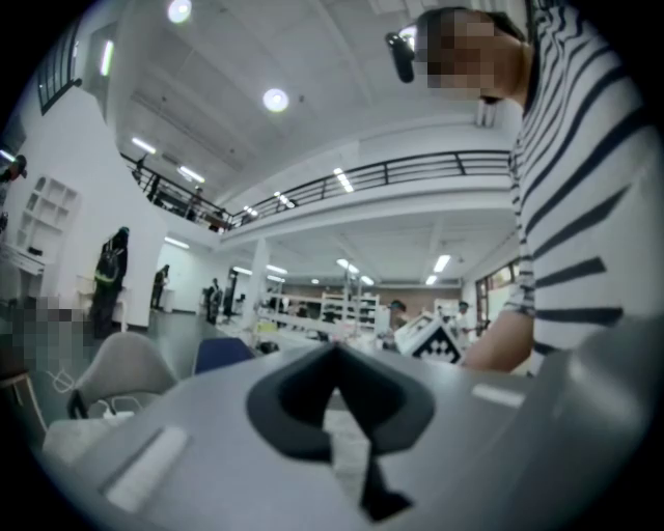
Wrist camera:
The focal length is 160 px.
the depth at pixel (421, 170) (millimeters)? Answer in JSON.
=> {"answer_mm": 2130}
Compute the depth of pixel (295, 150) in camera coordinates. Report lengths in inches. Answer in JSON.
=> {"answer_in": 153.2}
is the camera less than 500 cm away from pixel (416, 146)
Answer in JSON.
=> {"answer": true}
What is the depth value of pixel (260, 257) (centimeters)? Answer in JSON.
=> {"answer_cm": 310.8}
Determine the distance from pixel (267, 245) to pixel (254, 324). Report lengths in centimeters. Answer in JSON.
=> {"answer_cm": 166.6}
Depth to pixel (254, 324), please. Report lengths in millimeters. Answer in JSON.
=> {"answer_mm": 2792}
